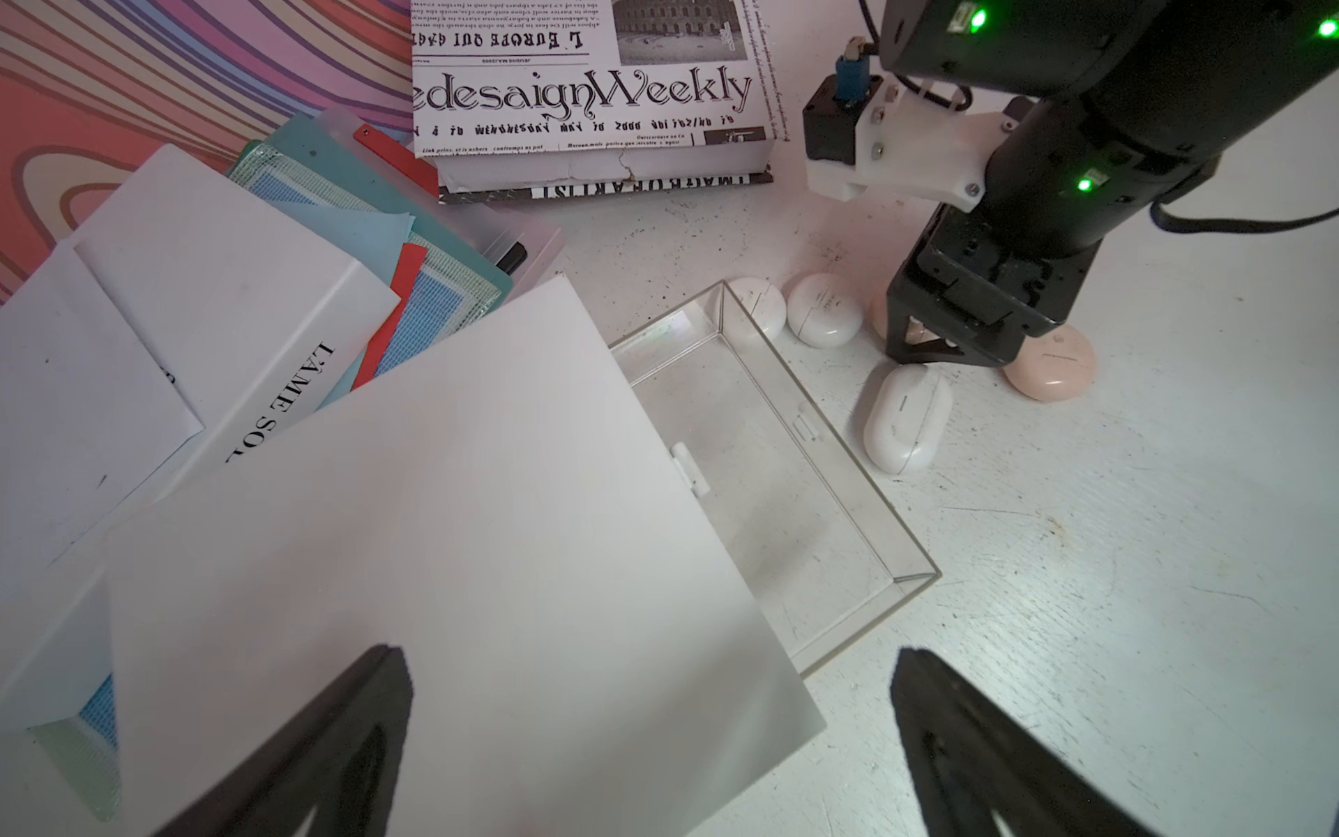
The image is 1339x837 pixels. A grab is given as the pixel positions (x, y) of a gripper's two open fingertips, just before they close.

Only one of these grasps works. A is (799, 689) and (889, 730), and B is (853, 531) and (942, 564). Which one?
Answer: B

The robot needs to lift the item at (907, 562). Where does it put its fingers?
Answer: [[858, 541], [953, 586]]

